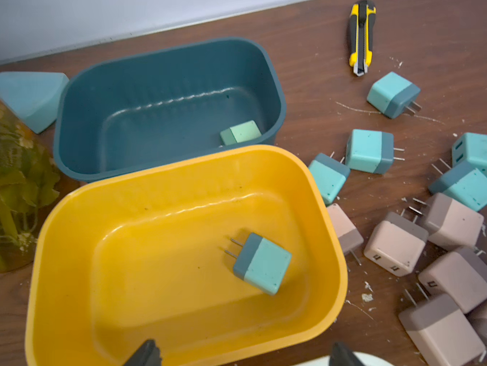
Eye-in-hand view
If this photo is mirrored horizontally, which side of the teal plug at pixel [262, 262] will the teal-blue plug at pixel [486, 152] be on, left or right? left
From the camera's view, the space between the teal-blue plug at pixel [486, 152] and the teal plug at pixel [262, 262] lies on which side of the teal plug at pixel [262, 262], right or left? right
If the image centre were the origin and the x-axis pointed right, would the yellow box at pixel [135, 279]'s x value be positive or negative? negative
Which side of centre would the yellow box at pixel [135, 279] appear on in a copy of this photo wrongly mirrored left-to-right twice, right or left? left
